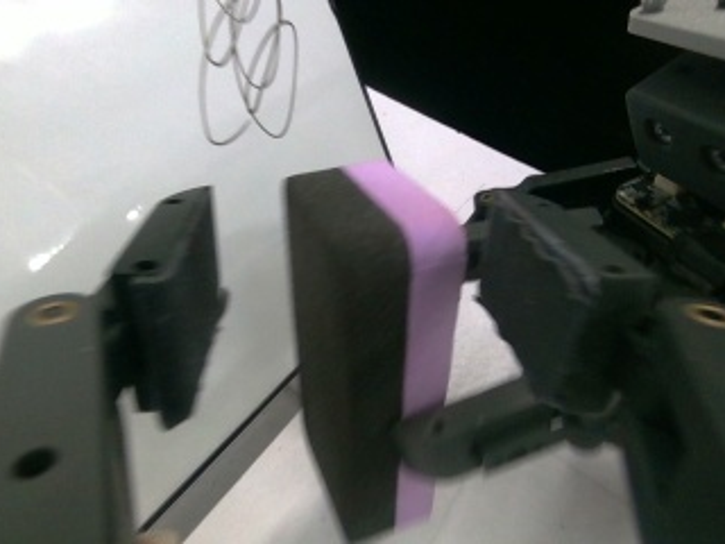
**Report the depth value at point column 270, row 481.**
21.1 centimetres.

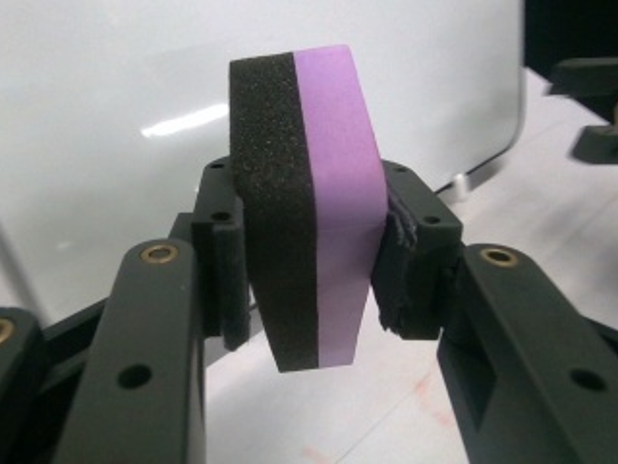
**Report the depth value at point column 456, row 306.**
8.2 centimetres.

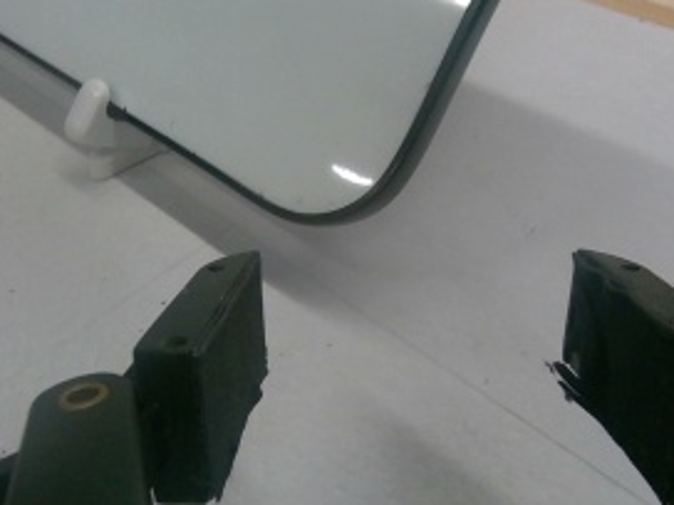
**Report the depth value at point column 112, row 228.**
19.0 centimetres.

